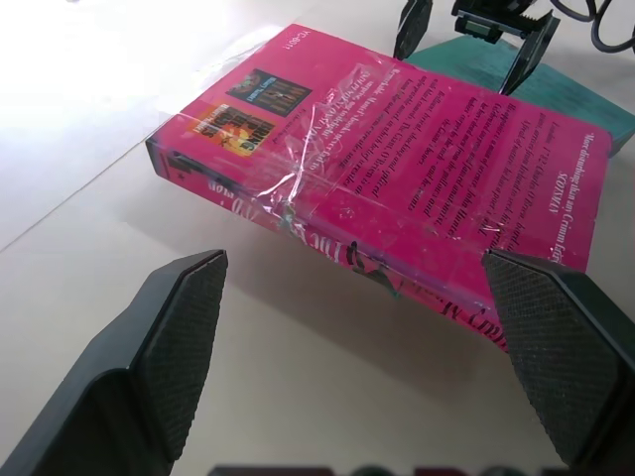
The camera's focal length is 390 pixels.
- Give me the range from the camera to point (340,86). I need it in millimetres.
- Somewhere near 252 mm.
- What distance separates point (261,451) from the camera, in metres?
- About 0.174 m.
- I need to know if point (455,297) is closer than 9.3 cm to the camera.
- No.
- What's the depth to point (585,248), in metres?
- Point (585,248) sits about 0.188 m away.
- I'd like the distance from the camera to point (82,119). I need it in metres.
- Somewhere near 0.297 m.
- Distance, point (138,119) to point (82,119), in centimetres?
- 4.2 cm
